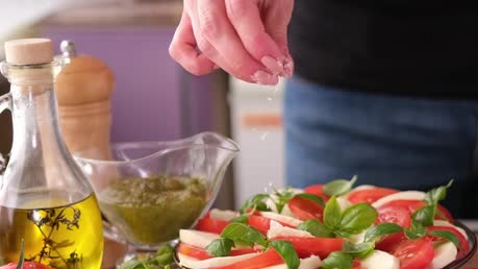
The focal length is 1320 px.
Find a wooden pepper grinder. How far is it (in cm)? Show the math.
Pixel: (86, 117)
Edge pixels: (70, 42), (114, 267)
Size in pixels = √((114 − 70)² + (267 − 42)²) = 229 px
Real size ≈ 21.0 cm
Depth = focal length × real size / size in pixels = 1320 × 21.0 / 229 = 121.0 cm
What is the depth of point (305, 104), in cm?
159.6
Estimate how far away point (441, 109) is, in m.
1.531
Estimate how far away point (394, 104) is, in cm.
154.9
